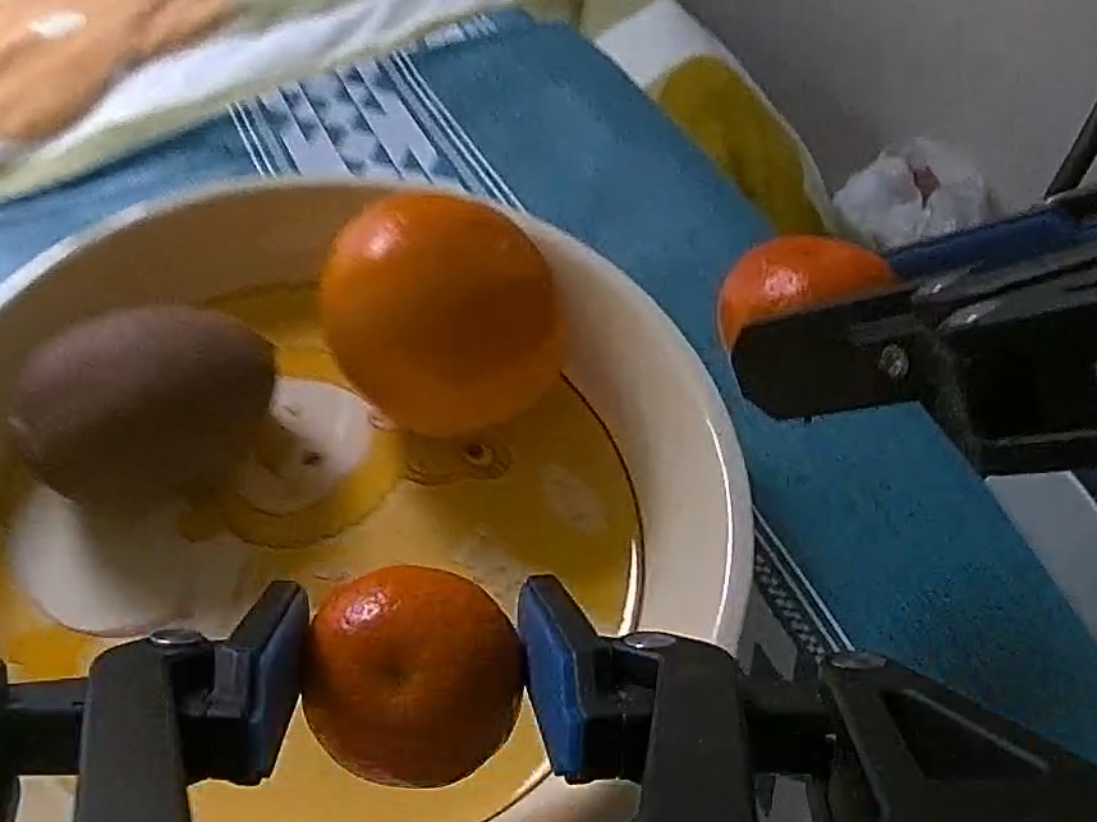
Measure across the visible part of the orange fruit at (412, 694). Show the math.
Physical size ≈ 3.2 cm
Edges: (412, 565), (412, 786)
Size in pixels = 786 - 565 = 221 px
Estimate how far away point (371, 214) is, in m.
0.229
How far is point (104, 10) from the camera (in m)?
0.754
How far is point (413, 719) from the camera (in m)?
0.124
